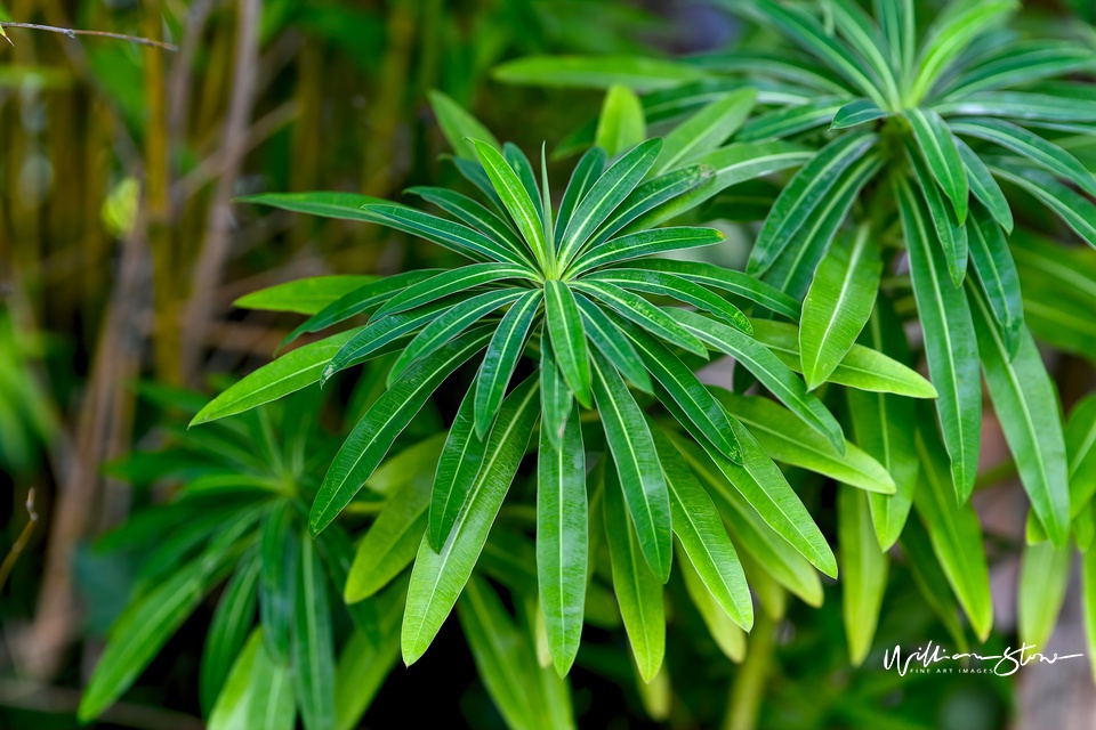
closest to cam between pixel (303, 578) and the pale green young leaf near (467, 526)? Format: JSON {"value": "pale green young leaf near (467, 526)"}
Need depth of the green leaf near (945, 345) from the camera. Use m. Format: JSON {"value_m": 0.460}
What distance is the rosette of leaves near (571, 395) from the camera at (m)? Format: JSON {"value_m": 0.401}
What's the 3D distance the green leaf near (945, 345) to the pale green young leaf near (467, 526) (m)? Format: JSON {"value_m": 0.196}
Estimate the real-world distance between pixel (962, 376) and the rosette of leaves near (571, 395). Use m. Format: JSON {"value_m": 0.159}
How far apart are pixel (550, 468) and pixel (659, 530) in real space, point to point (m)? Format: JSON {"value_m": 0.045}
